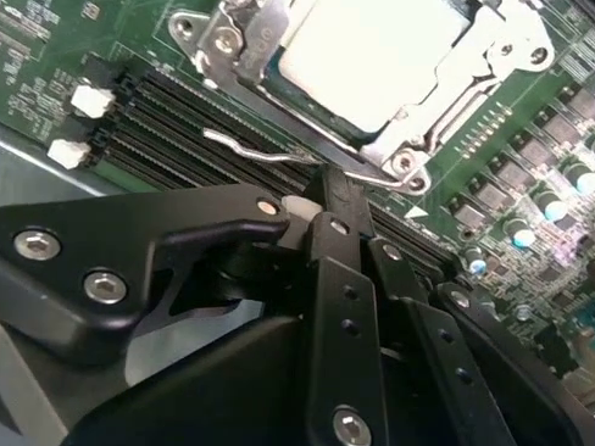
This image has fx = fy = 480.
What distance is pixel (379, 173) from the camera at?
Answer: It's about 17.3 cm away.
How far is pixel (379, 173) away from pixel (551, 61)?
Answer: Somewhere around 6.5 cm.
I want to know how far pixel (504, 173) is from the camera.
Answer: Depth: 16.7 cm.
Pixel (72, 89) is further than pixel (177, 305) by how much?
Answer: Around 5.5 cm, I think.
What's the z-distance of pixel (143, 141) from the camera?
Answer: Pixel (143, 141) sits about 16.5 cm away.
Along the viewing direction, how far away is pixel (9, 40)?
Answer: Roughly 14.9 cm from the viewpoint.
